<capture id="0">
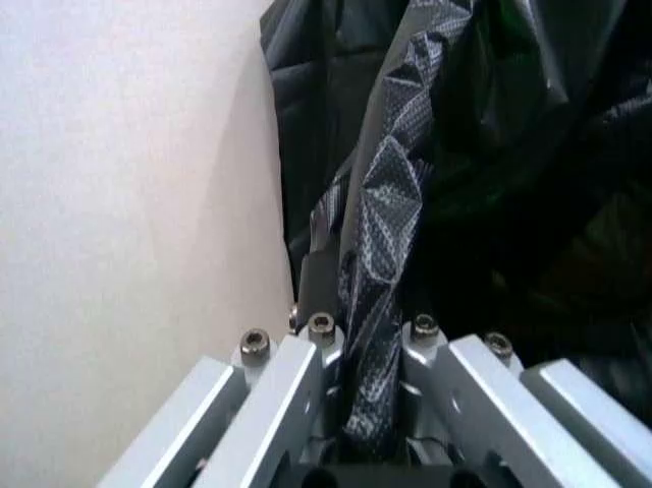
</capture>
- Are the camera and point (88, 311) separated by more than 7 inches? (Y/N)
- Y
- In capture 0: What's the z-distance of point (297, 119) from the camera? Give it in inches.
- I'd estimate 12.2 inches.
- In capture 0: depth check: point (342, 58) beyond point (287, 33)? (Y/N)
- Y
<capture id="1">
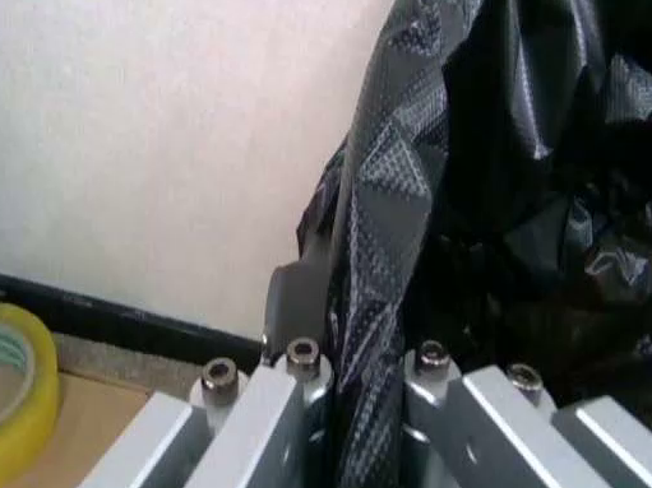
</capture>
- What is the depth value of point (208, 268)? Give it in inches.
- The camera is 17.9 inches from point (208, 268).
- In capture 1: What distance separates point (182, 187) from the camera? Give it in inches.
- The depth is 16.0 inches.
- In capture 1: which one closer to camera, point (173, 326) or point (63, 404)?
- Point (63, 404) is nearer the lens.
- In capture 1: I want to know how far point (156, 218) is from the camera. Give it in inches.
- Estimated at 16.6 inches.
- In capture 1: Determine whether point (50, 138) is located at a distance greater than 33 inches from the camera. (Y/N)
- N
